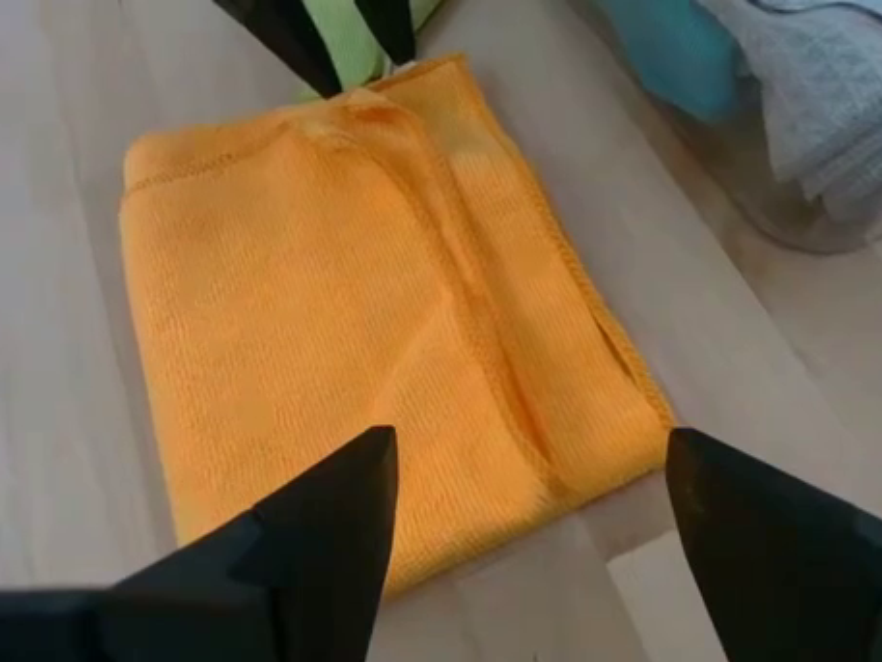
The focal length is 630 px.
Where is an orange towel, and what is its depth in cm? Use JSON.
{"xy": [361, 292], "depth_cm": 23.2}
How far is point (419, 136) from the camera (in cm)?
24.8
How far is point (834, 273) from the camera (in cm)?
23.2
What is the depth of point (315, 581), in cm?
6.6
